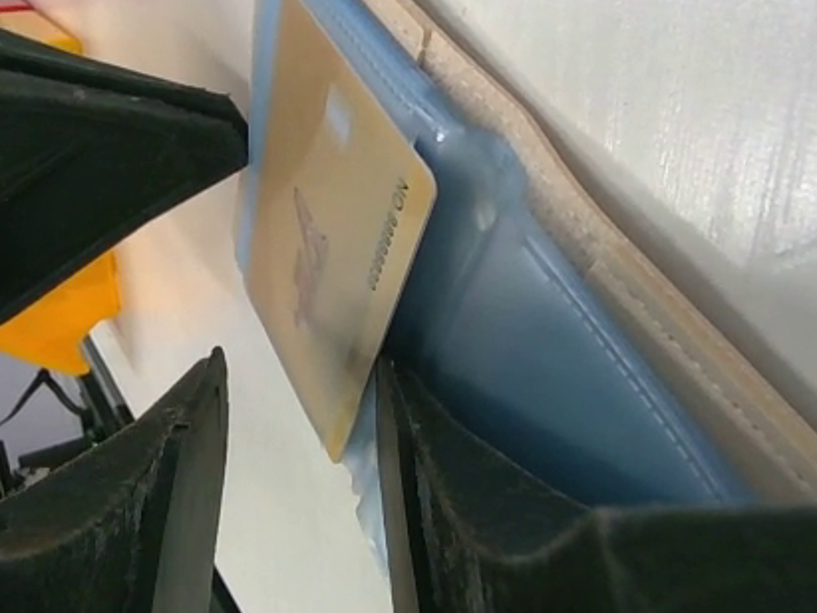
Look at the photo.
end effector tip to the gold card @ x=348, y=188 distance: 3.8 cm
